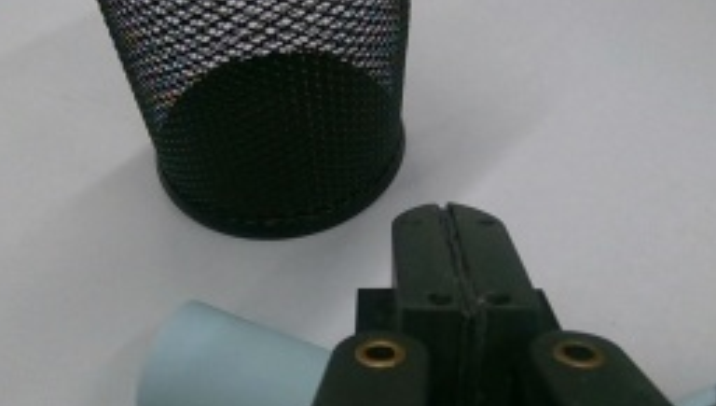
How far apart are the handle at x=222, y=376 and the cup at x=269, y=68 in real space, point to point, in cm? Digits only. 7.0
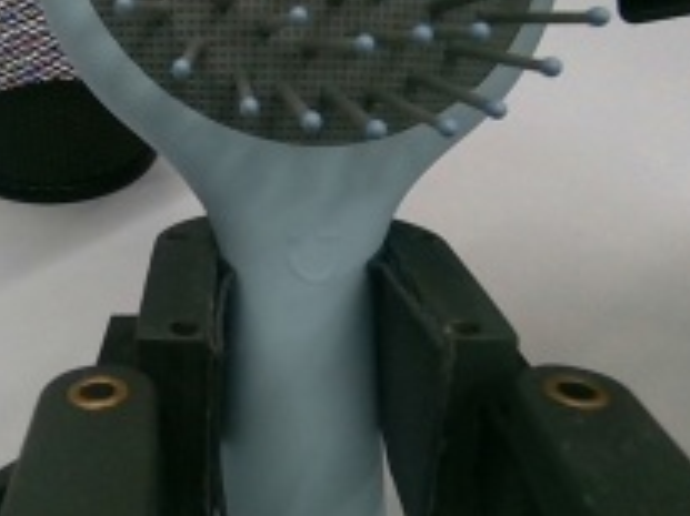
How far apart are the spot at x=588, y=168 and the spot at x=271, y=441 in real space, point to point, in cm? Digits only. 27.5
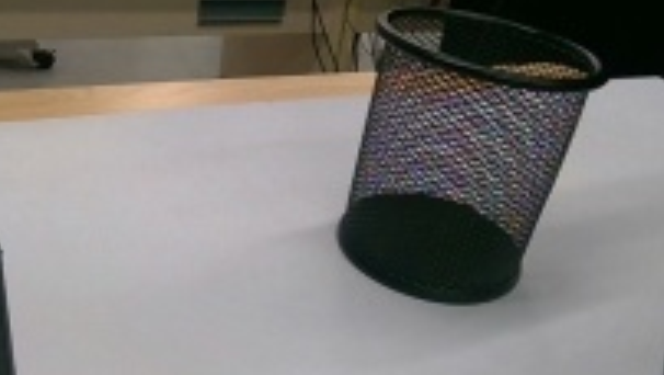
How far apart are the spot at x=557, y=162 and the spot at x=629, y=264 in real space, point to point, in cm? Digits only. 10.1
